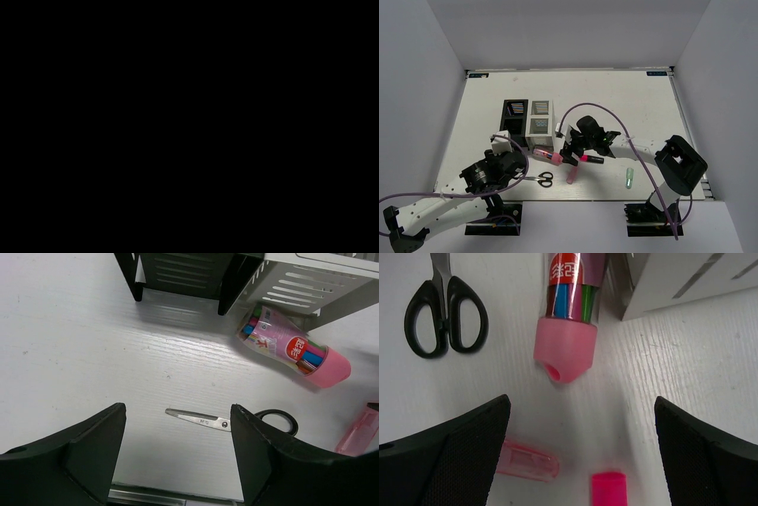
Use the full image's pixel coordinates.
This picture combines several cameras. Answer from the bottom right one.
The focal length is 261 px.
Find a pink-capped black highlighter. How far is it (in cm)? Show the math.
Pixel: (610, 500)
Edges: (590, 500), (628, 500)
Apparent size = 628 - 590 = 38 px
Actual size ~ 2.8 cm
Distance = focal length * actual size / apparent size = 261 * 2.8 / 38 = 19.2 cm
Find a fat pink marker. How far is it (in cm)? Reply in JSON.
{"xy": [572, 296], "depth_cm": 16.6}
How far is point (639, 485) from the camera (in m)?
0.203
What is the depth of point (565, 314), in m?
0.165
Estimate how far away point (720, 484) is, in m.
0.073
